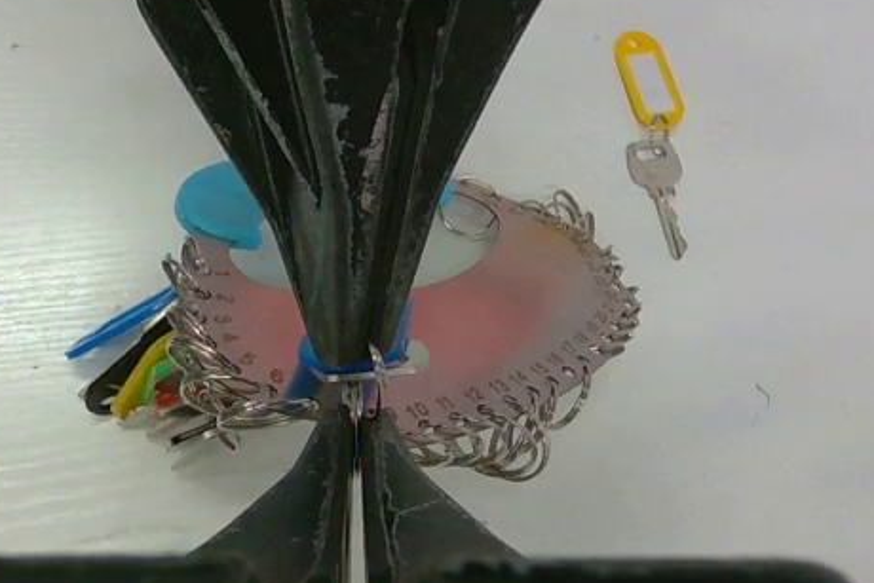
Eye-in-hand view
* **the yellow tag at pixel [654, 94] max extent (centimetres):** 4.9
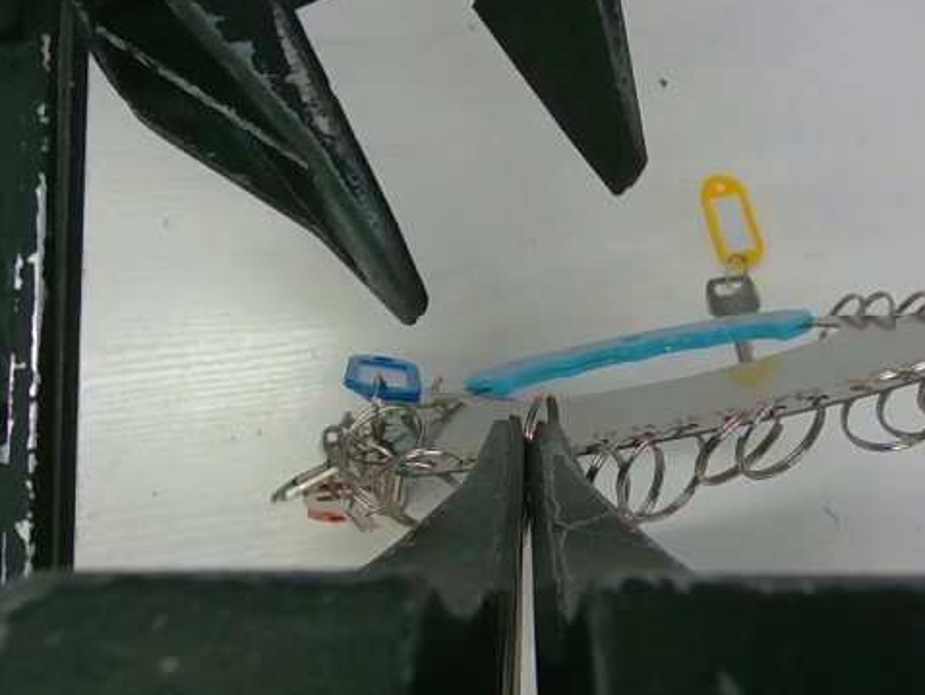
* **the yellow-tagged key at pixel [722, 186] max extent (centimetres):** 4.7
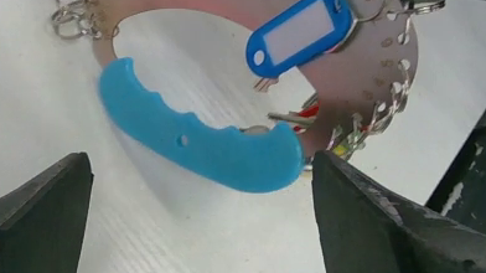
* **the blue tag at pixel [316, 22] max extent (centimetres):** 4.6
